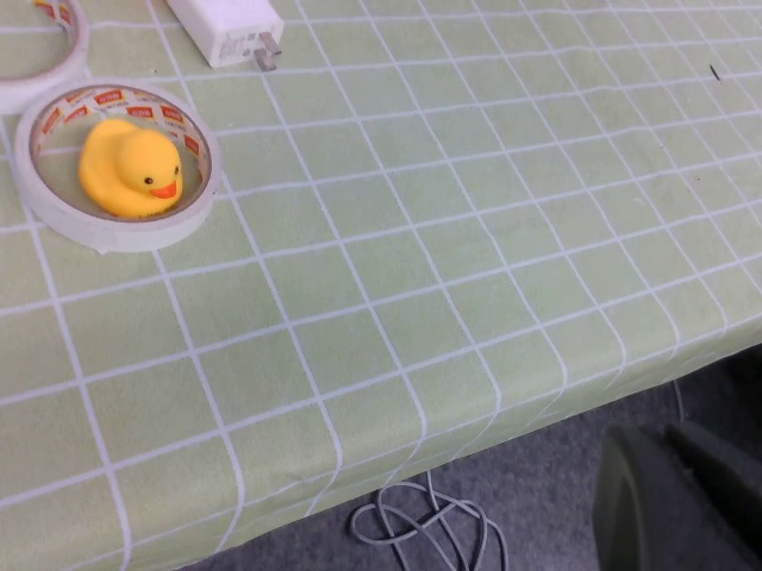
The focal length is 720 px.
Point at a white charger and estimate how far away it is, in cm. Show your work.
Location: (231, 30)
Opposite edges: (189, 35), (281, 35)
Apparent size = 281 - 189 = 92 px
True size ≈ 5.1 cm
Depth = focal length × true size / apparent size = 720 × 5.1 / 92 = 39.9 cm
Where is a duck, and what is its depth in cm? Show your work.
Location: (131, 173)
Opposite edges: (79, 168), (180, 168)
Apparent size = 180 - 79 = 101 px
True size ≈ 4.8 cm
Depth = focal length × true size / apparent size = 720 × 4.8 / 101 = 34.2 cm
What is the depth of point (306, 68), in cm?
44.0
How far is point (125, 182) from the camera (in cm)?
32.7
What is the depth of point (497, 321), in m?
0.40
